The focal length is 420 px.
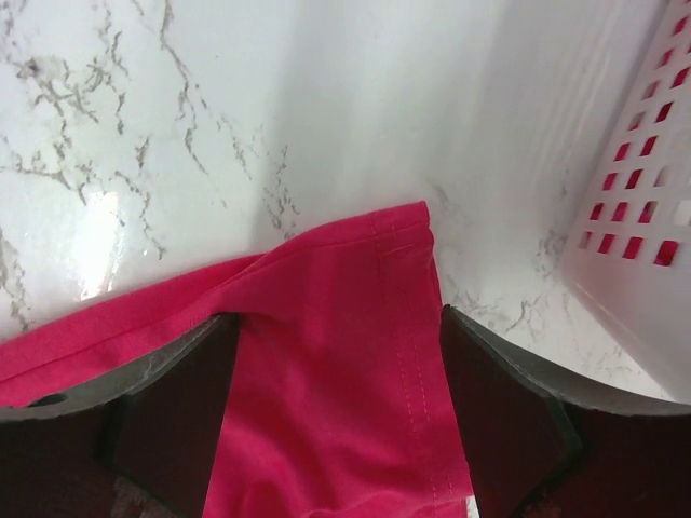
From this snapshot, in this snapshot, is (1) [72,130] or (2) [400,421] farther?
(2) [400,421]

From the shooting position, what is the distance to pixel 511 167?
15.8cm

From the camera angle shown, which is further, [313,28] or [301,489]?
[301,489]

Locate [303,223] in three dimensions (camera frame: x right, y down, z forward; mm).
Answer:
(-14, -13, 151)

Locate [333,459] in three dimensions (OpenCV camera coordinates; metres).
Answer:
(-0.004, 0.077, 0.163)

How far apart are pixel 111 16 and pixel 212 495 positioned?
17.0 centimetres

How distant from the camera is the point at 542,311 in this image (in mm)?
172

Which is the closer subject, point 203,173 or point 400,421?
point 203,173

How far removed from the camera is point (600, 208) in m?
0.148

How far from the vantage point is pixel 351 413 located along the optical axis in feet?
0.530

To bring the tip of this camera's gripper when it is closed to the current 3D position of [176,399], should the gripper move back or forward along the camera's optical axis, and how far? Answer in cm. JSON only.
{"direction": "back", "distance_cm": 5.5}

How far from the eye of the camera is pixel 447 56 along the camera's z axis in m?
0.147

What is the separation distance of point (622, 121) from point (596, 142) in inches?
0.42

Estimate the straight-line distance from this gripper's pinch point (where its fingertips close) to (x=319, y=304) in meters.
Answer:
0.009

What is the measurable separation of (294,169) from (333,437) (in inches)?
4.00

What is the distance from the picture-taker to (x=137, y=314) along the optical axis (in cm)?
14.5

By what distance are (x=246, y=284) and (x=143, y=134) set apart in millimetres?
60

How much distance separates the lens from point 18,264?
140 millimetres

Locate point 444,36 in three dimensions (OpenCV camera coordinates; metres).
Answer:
(0.035, -0.078, 0.145)

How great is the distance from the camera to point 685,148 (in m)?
0.114

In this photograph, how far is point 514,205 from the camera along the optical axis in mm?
161

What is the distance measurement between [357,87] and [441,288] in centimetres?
8.0

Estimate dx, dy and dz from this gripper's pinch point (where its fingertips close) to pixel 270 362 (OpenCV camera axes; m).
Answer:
(-0.025, 0.017, 0.008)

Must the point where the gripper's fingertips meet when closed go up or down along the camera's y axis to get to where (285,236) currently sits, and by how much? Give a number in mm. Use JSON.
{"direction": "up", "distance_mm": 29}

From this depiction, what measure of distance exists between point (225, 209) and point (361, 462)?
109 millimetres
